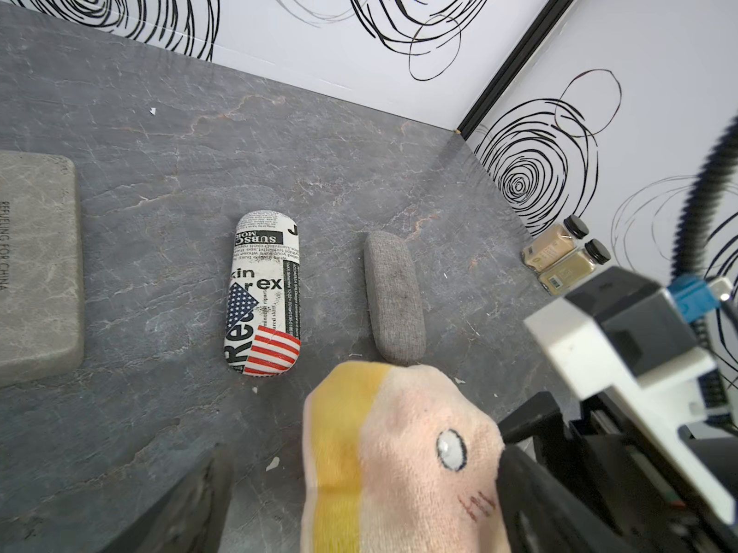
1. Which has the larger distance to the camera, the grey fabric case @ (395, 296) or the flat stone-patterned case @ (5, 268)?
the grey fabric case
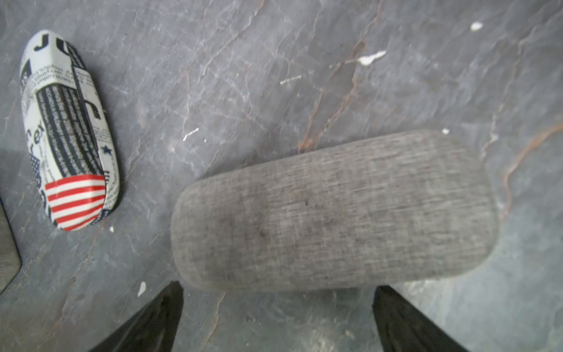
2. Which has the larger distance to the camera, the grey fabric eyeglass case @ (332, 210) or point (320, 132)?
point (320, 132)
